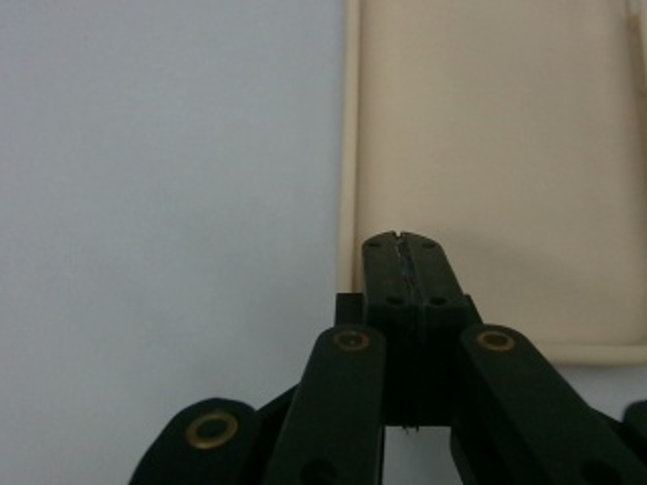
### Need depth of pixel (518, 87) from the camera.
Roughly 4.6in

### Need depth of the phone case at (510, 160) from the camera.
Roughly 4.4in

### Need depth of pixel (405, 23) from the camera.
Roughly 4.9in

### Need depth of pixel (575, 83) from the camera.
Roughly 4.4in

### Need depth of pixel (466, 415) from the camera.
Roughly 2.7in

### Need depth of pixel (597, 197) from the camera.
Roughly 4.1in

